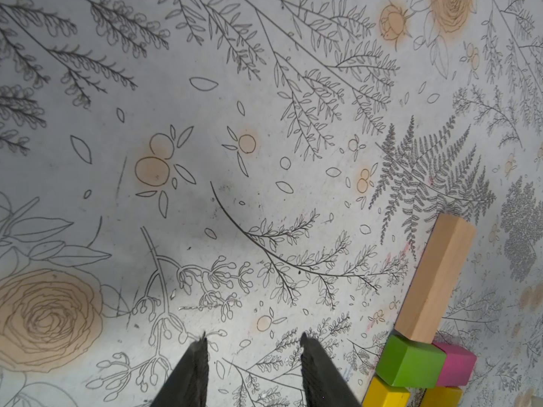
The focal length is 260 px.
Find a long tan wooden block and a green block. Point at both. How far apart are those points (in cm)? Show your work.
Long tan wooden block: at (451, 236), depth ~ 17.7 cm
Green block: at (411, 362), depth ~ 18.4 cm
Offset in the image plane ~ 8.9 cm
Depth offset = 18.4 - 17.7 = 0.7 cm
Total distance = sqrt(offset in the image plane**2 + depth offset**2) = sqrt(8.9**2 + 0.7**2) = 8.9 cm
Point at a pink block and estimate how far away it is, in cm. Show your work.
Pixel: (459, 364)
Edges: (454, 345), (455, 386)
Apparent size = sqrt((455 - 454)**2 + (386 - 345)**2) = 41 px
Physical size ~ 3.5 cm
Depth = focal length * physical size / apparent size = 260 * 3.5 / 41 = 22.2 cm
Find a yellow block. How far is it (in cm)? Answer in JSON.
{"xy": [386, 398], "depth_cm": 18.3}
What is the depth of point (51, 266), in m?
0.09
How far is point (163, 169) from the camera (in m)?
0.10
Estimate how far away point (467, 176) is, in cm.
19.7
